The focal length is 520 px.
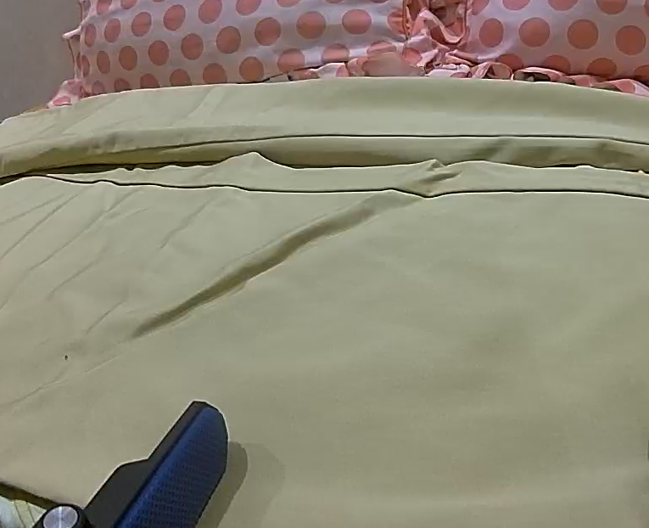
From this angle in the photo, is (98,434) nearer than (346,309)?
Yes

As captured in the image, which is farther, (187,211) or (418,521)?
(187,211)

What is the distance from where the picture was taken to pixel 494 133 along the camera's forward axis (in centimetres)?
25.6

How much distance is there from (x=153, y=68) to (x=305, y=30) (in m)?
0.185

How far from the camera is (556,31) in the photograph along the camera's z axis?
408mm

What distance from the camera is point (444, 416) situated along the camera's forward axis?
119 millimetres

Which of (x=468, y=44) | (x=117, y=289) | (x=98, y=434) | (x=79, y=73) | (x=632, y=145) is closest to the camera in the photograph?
(x=98, y=434)

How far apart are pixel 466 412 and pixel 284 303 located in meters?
0.073

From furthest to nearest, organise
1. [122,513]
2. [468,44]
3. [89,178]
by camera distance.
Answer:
[468,44]
[89,178]
[122,513]

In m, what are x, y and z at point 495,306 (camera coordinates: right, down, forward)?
(0.052, 0.013, 0.153)

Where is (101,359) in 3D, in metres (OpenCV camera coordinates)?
(-0.072, 0.029, 0.154)

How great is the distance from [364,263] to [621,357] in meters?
0.093

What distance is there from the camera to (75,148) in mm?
321

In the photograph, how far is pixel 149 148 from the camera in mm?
307

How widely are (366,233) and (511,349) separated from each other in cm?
8.3

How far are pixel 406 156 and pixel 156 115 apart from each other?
193 mm

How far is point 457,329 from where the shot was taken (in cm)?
14.6

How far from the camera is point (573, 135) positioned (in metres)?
0.244

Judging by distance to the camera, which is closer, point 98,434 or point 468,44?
point 98,434

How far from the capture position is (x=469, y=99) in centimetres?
30.7

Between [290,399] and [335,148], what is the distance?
169 mm

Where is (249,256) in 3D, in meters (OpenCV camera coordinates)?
(-0.028, -0.003, 0.193)

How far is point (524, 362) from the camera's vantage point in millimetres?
129
